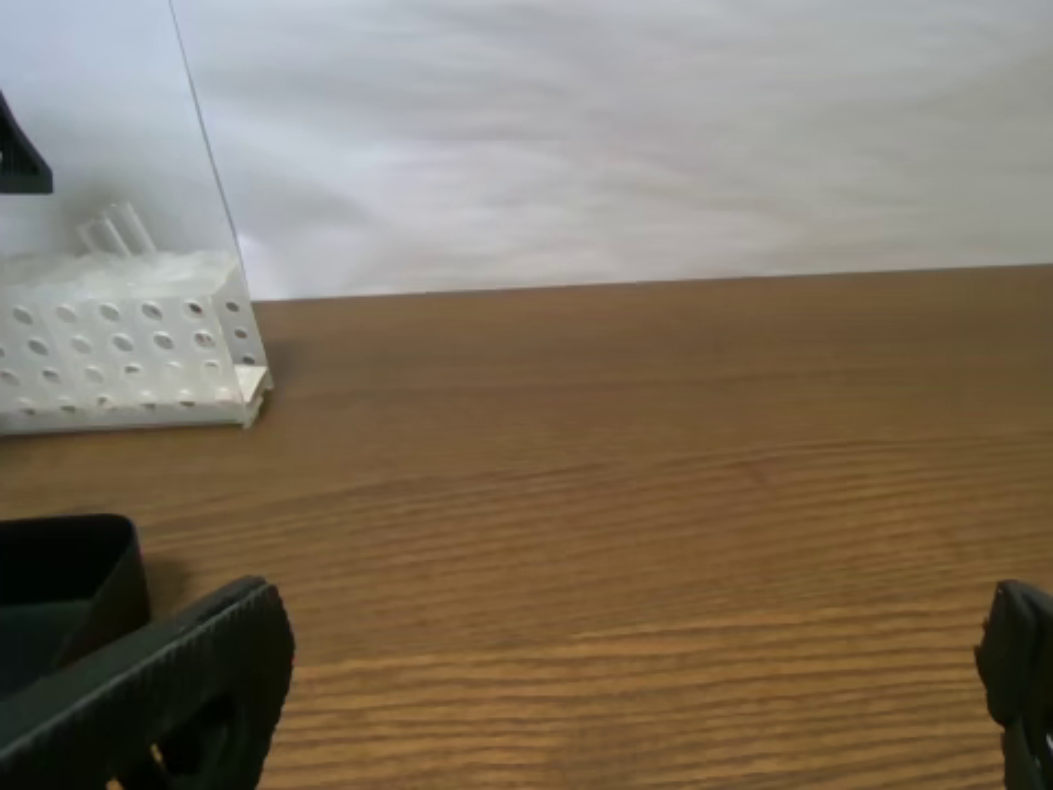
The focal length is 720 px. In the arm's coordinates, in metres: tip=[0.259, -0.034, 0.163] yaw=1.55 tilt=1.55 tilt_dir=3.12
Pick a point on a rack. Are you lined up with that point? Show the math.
Rack: pixel (95, 341)
Where the gripper would land if lowered straight down: below the image
Gap right in the image ≈ -0.311 m
Gap up in the image ≈ 0.295 m
Image right, in the arm's axes = (cos(yaw), sin(yaw)) = (cos(1.55), sin(1.55)) = (0.021, 1.000)
Image up, in the arm's axes = (-sin(yaw), cos(yaw)) = (-1.000, 0.021)
Move = gap right · image right + gap up · image up = -0.311 · (0.021, 1.000) + 0.295 · (-1.000, 0.021) = (-0.302, -0.305) m
Target = tip + move = (0.259, -0.034) + (-0.302, -0.305) = (-0.043, -0.339) m
Length of the move = √((-0.302)² + (-0.305)²) = 0.429 m
Lined up (within 0.02 m)? 0.429 ≥ 0.02, so no
